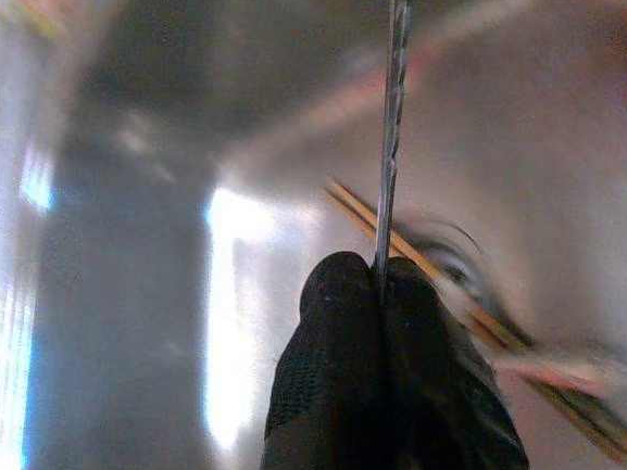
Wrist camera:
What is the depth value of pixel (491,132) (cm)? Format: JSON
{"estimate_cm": 24.5}

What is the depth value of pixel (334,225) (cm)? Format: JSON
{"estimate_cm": 32.2}

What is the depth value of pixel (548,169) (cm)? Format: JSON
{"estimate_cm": 22.1}

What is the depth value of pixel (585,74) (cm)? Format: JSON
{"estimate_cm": 21.2}

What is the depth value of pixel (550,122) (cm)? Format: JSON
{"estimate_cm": 22.2}

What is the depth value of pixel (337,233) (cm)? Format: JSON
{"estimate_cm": 31.9}

